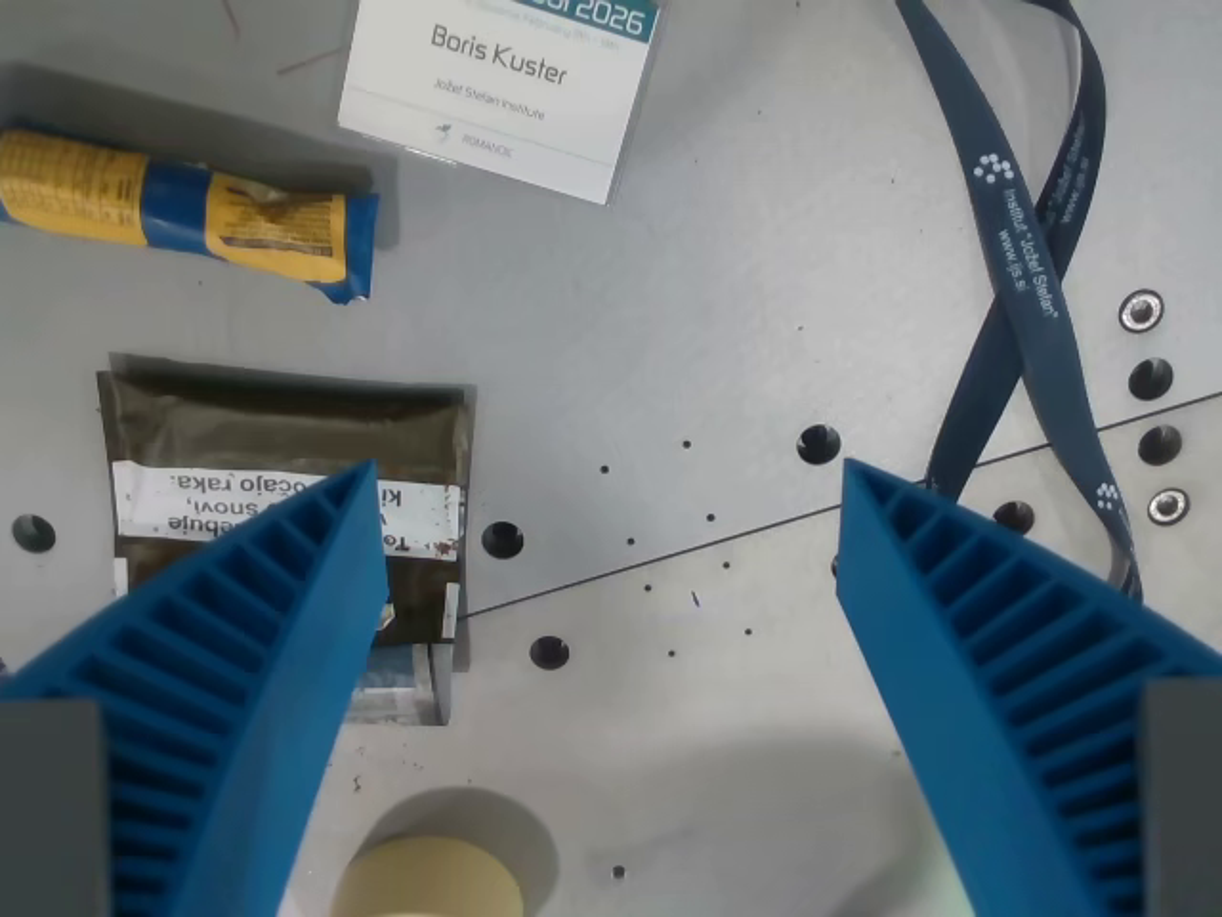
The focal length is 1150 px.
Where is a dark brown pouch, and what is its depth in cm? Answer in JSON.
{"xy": [287, 447], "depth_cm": 46.9}
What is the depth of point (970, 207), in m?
0.440
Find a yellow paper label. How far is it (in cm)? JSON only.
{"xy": [273, 224], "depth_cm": 40.8}
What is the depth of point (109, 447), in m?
0.469
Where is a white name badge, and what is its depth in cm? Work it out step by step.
Pixel: (506, 86)
Edge pixels: (354, 30), (634, 105)
Span in the image = sqrt((634 - 354)^2 + (105 - 30)^2) = 290 px
True span: about 10.2 cm
Distance from the camera = focal length * true span / span in the image = 1150 * 10.2 / 290 = 40.4 cm
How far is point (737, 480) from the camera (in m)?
0.487
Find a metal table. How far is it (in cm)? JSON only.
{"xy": [726, 287], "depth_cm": 45.2}
